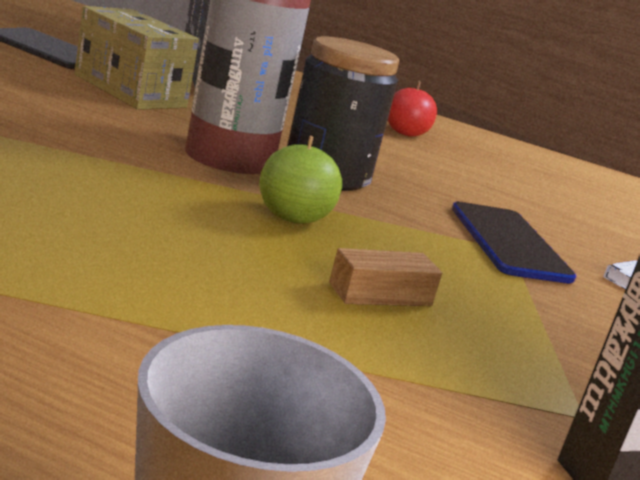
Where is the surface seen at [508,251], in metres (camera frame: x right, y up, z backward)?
(0.162, -0.010, -0.745)

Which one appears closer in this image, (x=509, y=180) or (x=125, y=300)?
(x=125, y=300)

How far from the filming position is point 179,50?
36.21 inches

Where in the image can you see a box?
(135, 58)

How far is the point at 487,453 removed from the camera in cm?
47.3

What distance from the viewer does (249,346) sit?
31.4cm

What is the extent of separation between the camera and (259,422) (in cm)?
32.4

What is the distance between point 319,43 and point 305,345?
52.1cm

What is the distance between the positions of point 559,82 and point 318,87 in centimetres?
372.7

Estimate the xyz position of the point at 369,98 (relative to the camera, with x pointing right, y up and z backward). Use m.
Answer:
(0.045, 0.128, -0.782)

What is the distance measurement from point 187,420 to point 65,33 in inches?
37.76

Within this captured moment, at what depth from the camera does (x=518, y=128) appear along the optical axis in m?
4.446

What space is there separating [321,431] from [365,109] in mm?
510

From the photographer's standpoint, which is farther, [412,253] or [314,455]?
[412,253]

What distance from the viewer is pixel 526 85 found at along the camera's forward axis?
4.382 m

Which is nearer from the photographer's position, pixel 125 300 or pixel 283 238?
pixel 125 300

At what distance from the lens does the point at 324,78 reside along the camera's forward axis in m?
0.779

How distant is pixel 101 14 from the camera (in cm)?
93.3

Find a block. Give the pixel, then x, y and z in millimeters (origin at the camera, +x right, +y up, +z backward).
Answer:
[384, 277], at (45, -26, -601)
